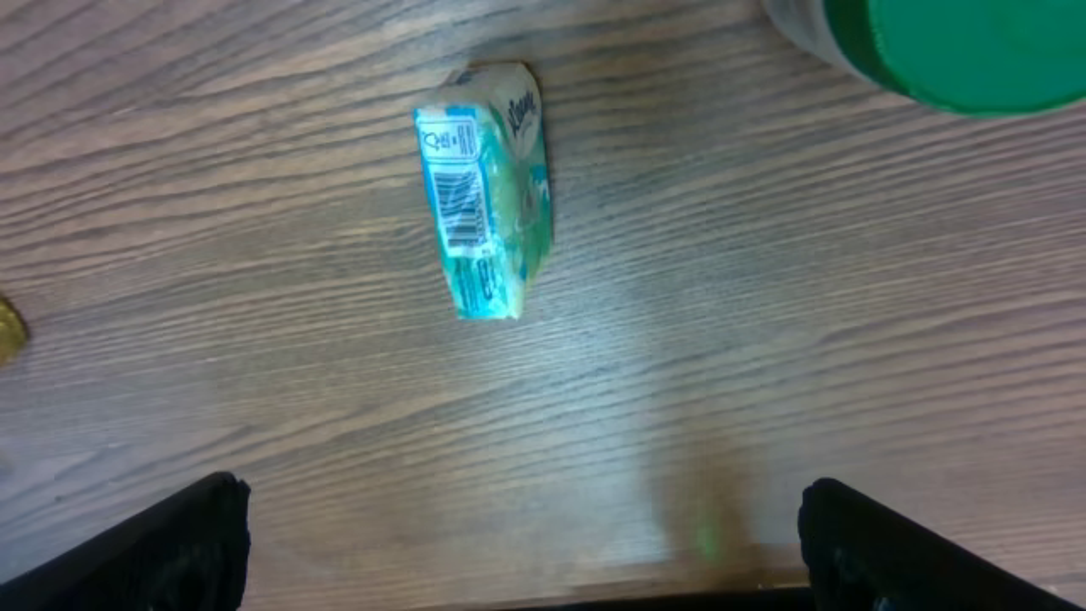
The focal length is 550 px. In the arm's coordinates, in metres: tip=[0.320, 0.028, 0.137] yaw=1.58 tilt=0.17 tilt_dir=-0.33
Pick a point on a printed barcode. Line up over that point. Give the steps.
Printed barcode: pixel (459, 184)
Where the gripper would land: (561, 189)
Error right in the picture: about -0.029 m
Error up in the picture: about 0.021 m
Picture right, in the arm's axes = (cos(yaw), sin(yaw)) = (cos(1.58), sin(1.58)) = (-0.009, 1.000)
Picture up, in the arm's axes = (-sin(yaw), cos(yaw)) = (-1.000, -0.009)
Move = error right * picture right + error up * picture up = -0.029 * (-0.009, 1.000) + 0.021 * (-1.000, -0.009) = (-0.021, -0.029) m
New position = tip + move = (0.320, 0.028) + (-0.021, -0.029) = (0.299, -0.001) m
Length of the move = sqrt((-0.021)^2 + (-0.029)^2) = 0.036 m
Lined up to begin with (within 0.02 m)? 0.036 >= 0.02, so no
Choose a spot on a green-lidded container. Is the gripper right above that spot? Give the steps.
Green-lidded container: pixel (981, 58)
Where the gripper would land: (561, 189)
Error right in the picture: about 0.082 m
Error up in the picture: about 0.063 m
Picture right, in the arm's axes = (cos(yaw), sin(yaw)) = (cos(1.58), sin(1.58)) = (-0.009, 1.000)
Picture up, in the arm's axes = (-sin(yaw), cos(yaw)) = (-1.000, -0.009)
Move = error right * picture right + error up * picture up = 0.082 * (-0.009, 1.000) + 0.063 * (-1.000, -0.009) = (-0.064, 0.081) m
New position = tip + move = (0.320, 0.028) + (-0.064, 0.081) = (0.256, 0.109) m
Length of the move = sqrt((-0.064)^2 + 0.081^2) = 0.103 m
Lined up (within 0.02 m)? 0.103 >= 0.02, so no
